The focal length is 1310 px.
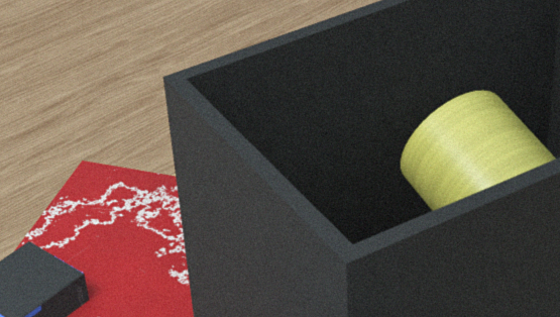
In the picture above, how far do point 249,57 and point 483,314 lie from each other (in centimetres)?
20.7

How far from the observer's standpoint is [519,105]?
0.926 metres

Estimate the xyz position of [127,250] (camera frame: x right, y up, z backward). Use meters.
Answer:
(-0.115, -0.070, -0.982)

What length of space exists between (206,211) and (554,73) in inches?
11.52

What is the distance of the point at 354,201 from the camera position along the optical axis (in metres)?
0.889

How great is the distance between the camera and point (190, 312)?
36.36 inches

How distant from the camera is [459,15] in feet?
2.792

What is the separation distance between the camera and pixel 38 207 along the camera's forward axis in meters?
2.203

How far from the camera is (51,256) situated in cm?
93.9

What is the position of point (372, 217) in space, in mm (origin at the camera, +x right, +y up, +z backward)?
(64, -41, -906)

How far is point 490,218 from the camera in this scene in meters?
0.662

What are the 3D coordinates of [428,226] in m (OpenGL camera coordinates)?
(0.073, -0.033, -0.642)

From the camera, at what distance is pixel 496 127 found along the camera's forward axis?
2.589 feet

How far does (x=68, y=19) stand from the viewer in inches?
106.72
